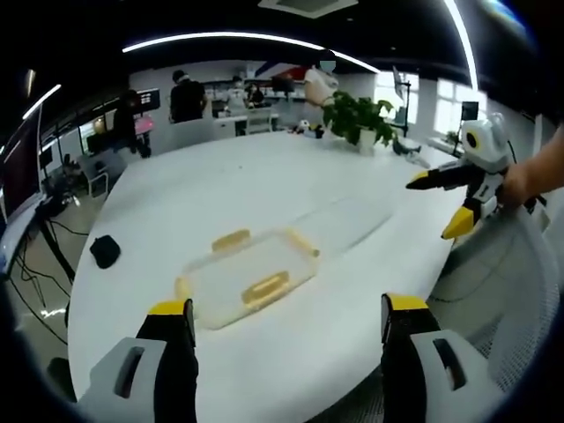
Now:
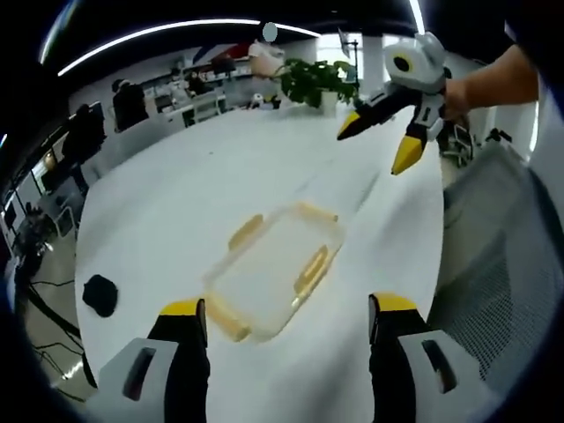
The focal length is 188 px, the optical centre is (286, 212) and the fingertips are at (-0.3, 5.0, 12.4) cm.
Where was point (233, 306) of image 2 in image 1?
[195, 294]
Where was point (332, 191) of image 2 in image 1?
[328, 228]
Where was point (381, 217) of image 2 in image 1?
[364, 264]
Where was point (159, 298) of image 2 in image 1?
[149, 268]
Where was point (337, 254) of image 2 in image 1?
[304, 283]
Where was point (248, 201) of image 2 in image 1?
[254, 216]
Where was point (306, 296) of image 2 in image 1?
[254, 309]
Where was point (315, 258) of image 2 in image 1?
[268, 279]
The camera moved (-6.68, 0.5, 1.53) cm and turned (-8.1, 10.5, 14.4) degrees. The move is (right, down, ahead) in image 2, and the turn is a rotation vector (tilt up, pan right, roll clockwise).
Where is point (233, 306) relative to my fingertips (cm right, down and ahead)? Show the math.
Same point in image 1: (195, 294)
Lens distortion: too large to triangulate
Depth by eye ≈ 18.1 cm
Right of the camera ≈ -5.9 cm
Down from the camera ≈ 10.3 cm
From the fingertips = (right, down, depth) − fingertips = (-5.9, 10.3, 18.1) − (-0.3, 5.0, 12.4) = (-5.6, 5.3, 5.7) cm
Would closing now pinch that exact spot? no
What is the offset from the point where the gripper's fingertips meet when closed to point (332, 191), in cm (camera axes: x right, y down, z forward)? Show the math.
Same point in image 1: (328, 228)
Lens distortion: small
Corrected for the turn = (328, 228) rotated by (8.1, -10.5, -14.4) degrees = (292, 195)
Shift in x = 292 − 332 = -40 px
Pixels from centre = 292 − 286 = 6 px
Depth = (focal length × move right − pixels from centre × move ahead) ÷ shift = (188 × (-6.68) − 6 × 1.53) ÷ (-40) = (-1255.84 − 9.18) ÷ (-40) = -1265.02 ÷ (-40) = 31.6 cm
Right of the camera ≈ 7.9 cm
Down from the camera ≈ -3.6 cm
From the fingertips = (right, down, depth) − fingertips = (7.9, -3.6, 31.6) − (-0.3, 5.0, 12.4) = (8.2, -8.6, 19.2) cm
Would closing now pinch that exact spot? no
